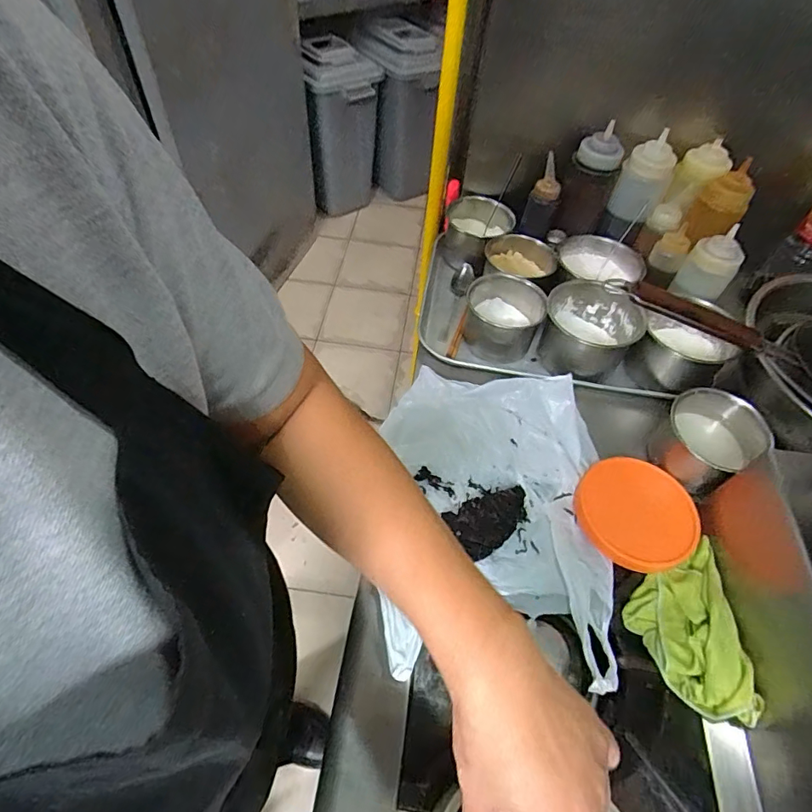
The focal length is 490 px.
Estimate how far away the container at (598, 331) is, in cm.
72.7
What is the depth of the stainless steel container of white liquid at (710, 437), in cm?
62.8
